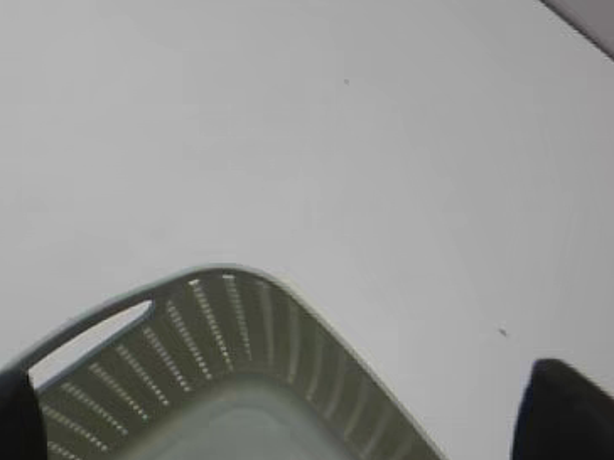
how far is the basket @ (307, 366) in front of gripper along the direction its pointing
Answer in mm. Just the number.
178
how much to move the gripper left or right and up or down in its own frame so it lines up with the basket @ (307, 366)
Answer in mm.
12 to the right, then 98 down
